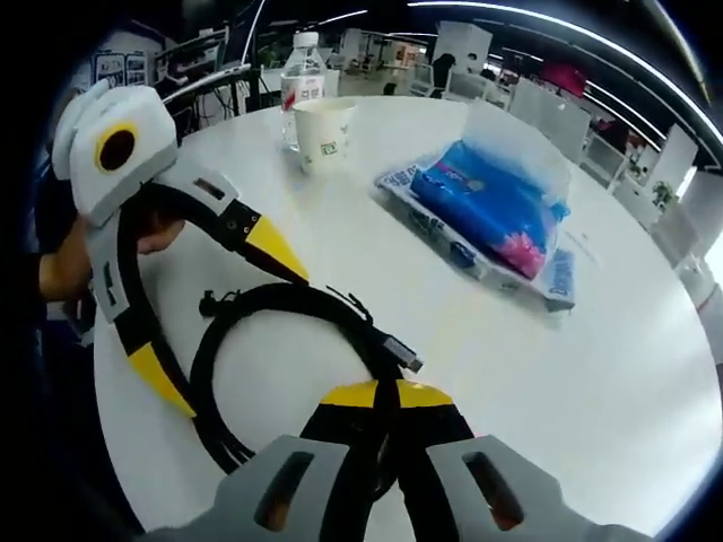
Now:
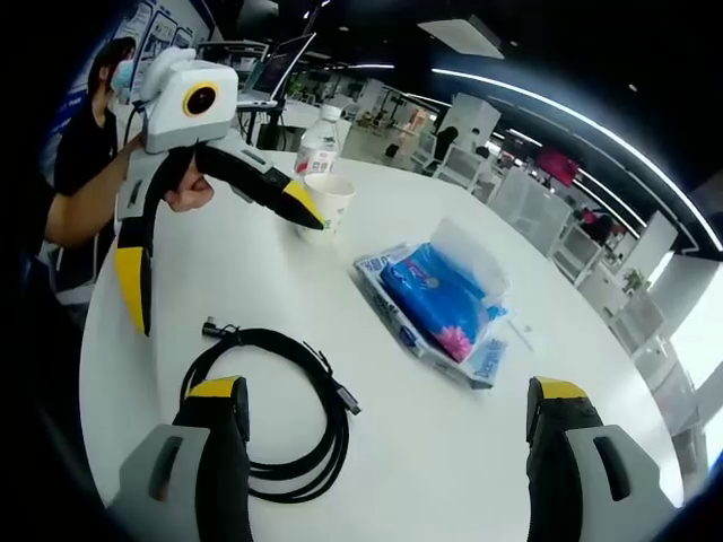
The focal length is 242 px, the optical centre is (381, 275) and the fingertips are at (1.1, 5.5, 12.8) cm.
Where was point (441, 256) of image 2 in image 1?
[479, 154]
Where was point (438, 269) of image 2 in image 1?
[480, 169]
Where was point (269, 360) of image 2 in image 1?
[286, 323]
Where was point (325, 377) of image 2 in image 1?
[365, 328]
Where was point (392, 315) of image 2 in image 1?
[437, 232]
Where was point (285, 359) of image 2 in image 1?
[306, 317]
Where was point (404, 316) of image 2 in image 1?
[453, 230]
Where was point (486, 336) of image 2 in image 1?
[558, 241]
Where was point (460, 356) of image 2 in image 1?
[532, 270]
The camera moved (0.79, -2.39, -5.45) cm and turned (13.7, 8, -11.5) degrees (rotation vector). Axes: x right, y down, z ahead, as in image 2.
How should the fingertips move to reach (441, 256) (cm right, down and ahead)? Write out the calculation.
In image 1: (479, 154)
Lens distortion: too large to triangulate
Depth ≈ 27.2 cm
Right of the camera = (x - centre x) * depth / focal length = (441 - 381) * 27.2 / 242 = 6.7 cm
Down from the camera = (y - centre y) * depth / focal length = (256 - 275) * 27.2 / 242 = -2.1 cm
From the fingertips = (right, down, depth) - fingertips = (6.7, -2.1, 27.2) - (1.1, 5.5, 12.8) = (5.6, -7.6, 14.4) cm
Between the fingers? no
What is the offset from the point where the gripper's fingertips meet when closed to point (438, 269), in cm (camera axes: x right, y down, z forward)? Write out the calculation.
In image 1: (480, 169)
Lens distortion: too large to triangulate
Depth ≈ 26.8 cm
Right of the camera = (x - centre x) * depth / focal length = (438 - 381) * 26.8 / 242 = 6.3 cm
Down from the camera = (y - centre y) * depth / focal length = (269 - 275) * 26.8 / 242 = -0.7 cm
From the fingertips = (right, down, depth) - fingertips = (6.3, -0.7, 26.8) - (1.1, 5.5, 12.8) = (5.2, -6.2, 14.0) cm
Between the fingers? no
